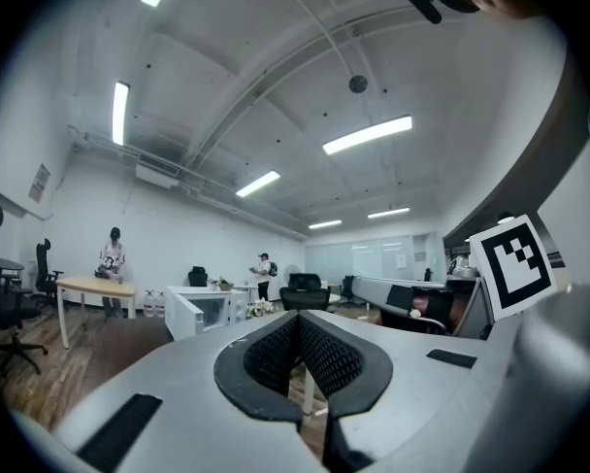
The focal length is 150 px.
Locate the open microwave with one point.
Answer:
[201,308]

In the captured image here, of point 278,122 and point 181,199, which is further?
point 181,199

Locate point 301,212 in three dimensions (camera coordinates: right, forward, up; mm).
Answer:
(268, 6154, 1028)

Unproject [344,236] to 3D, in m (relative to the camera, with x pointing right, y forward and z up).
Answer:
(1.990, 5.808, 0.004)

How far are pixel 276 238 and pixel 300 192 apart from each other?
2.009 metres

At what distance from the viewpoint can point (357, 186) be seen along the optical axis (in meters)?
4.289

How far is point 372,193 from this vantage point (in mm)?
4592

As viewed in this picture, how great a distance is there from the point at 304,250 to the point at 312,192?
2.986 metres

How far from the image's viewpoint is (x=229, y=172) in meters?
3.561

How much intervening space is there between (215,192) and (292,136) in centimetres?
268.0

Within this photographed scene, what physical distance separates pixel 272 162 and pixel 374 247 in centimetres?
440.2

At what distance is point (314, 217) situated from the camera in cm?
658.5

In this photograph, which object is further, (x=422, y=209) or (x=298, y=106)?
(x=422, y=209)

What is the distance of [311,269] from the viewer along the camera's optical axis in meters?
6.224

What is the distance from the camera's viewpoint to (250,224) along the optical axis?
4823 mm

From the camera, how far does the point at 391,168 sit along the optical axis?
10.713ft

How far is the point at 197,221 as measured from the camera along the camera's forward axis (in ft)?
11.313

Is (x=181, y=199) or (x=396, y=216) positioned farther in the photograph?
(x=396, y=216)
